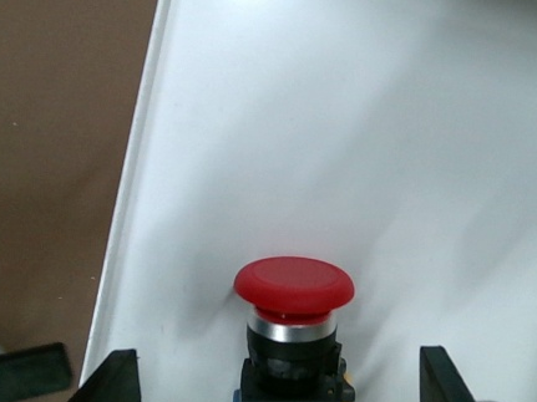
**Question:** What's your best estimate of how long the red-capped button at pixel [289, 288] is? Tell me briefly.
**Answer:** In real life, the red-capped button at pixel [289, 288] is about 3.9 centimeters long.

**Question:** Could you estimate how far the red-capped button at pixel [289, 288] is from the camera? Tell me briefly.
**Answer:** The red-capped button at pixel [289, 288] lies at roughly 15.3 centimeters from the camera.

